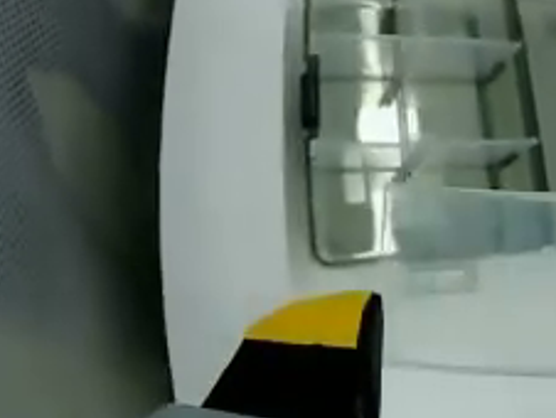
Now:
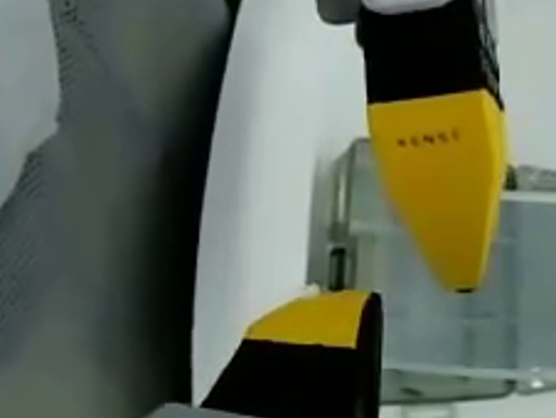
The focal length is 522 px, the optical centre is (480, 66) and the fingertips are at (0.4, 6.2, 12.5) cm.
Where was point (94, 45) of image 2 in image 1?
out of view
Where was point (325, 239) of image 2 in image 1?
[296, 74]
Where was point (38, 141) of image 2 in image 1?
out of view
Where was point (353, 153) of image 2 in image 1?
out of view
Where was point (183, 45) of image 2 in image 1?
out of view
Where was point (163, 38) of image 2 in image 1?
out of view
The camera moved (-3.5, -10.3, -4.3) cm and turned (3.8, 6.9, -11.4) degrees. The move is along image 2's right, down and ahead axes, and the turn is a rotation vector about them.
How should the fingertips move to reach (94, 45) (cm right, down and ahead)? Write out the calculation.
Same point in image 1: out of view, so can't triangulate
Estimated depth ≈ 18.9 cm
Right of the camera ≈ -17.5 cm
Down from the camera ≈ -1.0 cm
Offset = (right, down, depth) - fingertips = (-17.5, -1.0, 18.9) - (0.4, 6.2, 12.5) = (-17.9, -7.2, 6.4) cm
Between the fingers? no
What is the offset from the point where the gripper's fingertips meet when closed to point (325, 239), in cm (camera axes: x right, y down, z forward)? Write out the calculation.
Same point in image 1: (296, 74)
Lens distortion: too large to triangulate
Estimated depth ≈ 30.9 cm
Right of the camera ≈ -9.8 cm
Down from the camera ≈ 11.0 cm
Offset = (right, down, depth) - fingertips = (-9.8, 11.0, 30.9) - (0.4, 6.2, 12.5) = (-10.2, 4.8, 18.4) cm
Between the fingers? no
